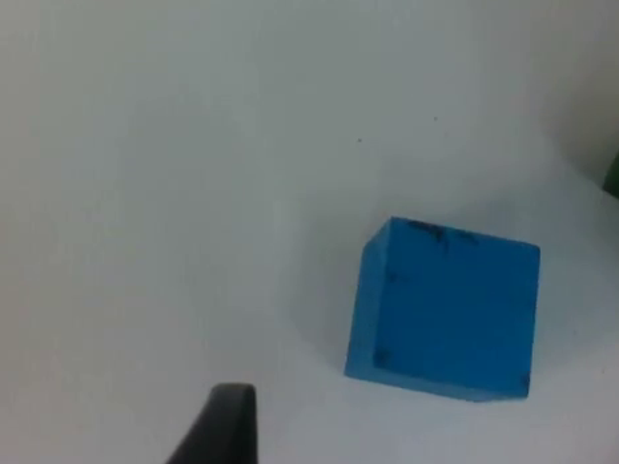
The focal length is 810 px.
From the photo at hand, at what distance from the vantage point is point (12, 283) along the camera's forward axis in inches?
11.46

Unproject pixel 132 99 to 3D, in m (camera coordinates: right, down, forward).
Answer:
(-0.069, -0.052, 0.314)

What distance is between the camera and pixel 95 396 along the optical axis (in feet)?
0.932

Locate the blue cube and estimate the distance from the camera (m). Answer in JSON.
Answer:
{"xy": [443, 307], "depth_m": 0.255}

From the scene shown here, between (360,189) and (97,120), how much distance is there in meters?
0.104

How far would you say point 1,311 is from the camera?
288mm

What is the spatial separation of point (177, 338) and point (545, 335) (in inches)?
5.30

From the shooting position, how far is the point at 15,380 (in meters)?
0.283

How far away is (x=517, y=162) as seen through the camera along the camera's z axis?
0.323 m

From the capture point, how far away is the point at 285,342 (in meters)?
0.296

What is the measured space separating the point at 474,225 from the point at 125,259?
0.132 m

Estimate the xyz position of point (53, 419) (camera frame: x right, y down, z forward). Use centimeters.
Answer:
(-8.8, 6.5, 28.1)

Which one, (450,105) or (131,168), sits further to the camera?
(450,105)

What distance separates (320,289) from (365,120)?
7.1 cm

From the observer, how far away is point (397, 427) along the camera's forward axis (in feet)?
0.959

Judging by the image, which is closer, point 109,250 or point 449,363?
point 449,363

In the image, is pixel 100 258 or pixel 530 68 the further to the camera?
pixel 530 68

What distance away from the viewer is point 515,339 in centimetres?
25.4
